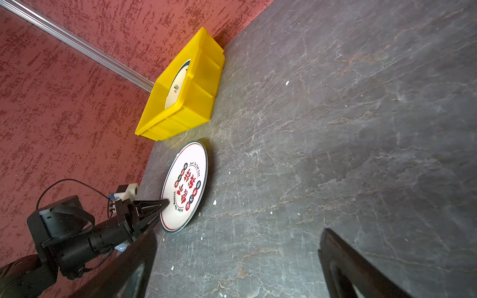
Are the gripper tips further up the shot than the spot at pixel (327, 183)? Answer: no
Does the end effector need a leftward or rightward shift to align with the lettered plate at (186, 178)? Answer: left
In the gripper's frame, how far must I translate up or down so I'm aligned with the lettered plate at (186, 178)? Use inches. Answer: down 6.6in
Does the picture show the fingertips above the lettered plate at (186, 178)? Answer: no
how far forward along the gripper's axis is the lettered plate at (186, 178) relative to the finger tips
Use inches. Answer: 10.8in
